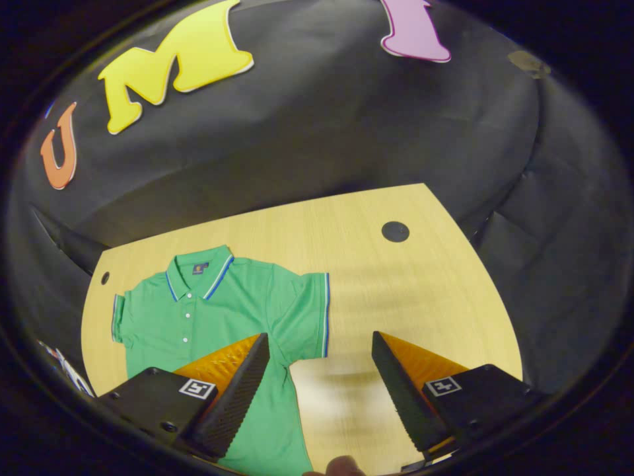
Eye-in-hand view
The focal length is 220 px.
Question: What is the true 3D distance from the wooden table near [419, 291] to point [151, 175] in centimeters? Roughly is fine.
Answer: I'd say 58 cm.

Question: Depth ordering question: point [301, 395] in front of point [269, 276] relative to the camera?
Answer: Yes.

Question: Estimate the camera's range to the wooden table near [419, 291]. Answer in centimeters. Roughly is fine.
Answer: Close to 30 cm.

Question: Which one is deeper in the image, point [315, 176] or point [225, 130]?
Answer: Probably point [315, 176].

